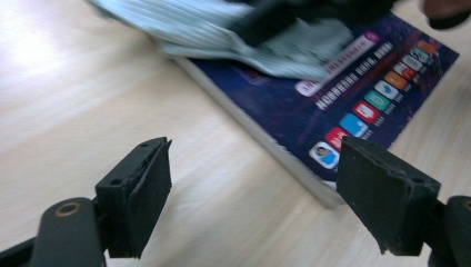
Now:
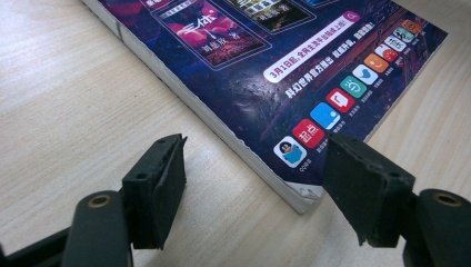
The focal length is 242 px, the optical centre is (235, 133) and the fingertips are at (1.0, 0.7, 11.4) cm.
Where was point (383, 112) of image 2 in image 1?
[405, 123]
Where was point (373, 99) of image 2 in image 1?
[396, 111]
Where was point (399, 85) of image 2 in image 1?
[417, 100]
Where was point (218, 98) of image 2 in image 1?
[258, 109]
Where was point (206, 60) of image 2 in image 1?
[247, 75]
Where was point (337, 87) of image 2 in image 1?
[362, 100]
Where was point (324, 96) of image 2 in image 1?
[351, 108]
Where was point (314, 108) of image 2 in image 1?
[343, 118]
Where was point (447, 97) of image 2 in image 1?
[459, 112]
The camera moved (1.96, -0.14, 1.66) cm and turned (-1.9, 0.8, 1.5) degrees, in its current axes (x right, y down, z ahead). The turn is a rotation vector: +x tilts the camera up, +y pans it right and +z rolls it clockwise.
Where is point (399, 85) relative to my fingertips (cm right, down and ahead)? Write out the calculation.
In image 1: (417, 100)
Lens distortion: small
With the camera's turn undone = (417, 100) rotated by (1.9, -0.8, -1.5) degrees = (412, 87)
Shift in x = 412 − 399 = 13 px
Pixels from centre = 412 − 235 = 177 px
Depth = (focal length × move right − pixels from centre × move ahead) ÷ shift = (242 × 1.96 − 177 × 1.66) ÷ 13 = (474.32 − 293.82) ÷ 13 = 180.5 ÷ 13 = 13.9 cm
Right of the camera = (x − centre x) × depth ÷ focal length = (399 − 235) × 13.9 ÷ 242 = 9.4 cm
Down from the camera = (y − centre y) × depth ÷ focal length = (85 − 133) × 13.9 ÷ 242 = -2.8 cm
Offset = (right, down, depth) − fingertips = (9.4, -2.8, 13.9) − (1.0, 0.7, 11.4) = (8.4, -3.5, 2.5) cm
Would the fingertips close on that exact spot? no
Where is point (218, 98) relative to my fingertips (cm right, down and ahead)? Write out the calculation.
In image 1: (258, 109)
Lens distortion: small
With the camera's turn undone = (258, 109) rotated by (1.9, -0.8, -1.5) degrees = (254, 100)
Shift in x = 254 − 218 = 36 px
Pixels from centre = 254 − 235 = 19 px
Depth = (focal length × move right − pixels from centre × move ahead) ÷ shift = (242 × 1.96 − 19 × 1.66) ÷ 36 = (474.32 − 31.54) ÷ 36 = 442.78 ÷ 36 = 12.3 cm
Right of the camera = (x − centre x) × depth ÷ focal length = (218 − 235) × 12.3 ÷ 242 = -0.9 cm
Down from the camera = (y − centre y) × depth ÷ focal length = (98 − 133) × 12.3 ÷ 242 = -1.8 cm
Offset = (right, down, depth) − fingertips = (-0.9, -1.8, 12.3) − (1.0, 0.7, 11.4) = (-1.9, -2.5, 0.9) cm
Would the fingertips close on that exact spot? no
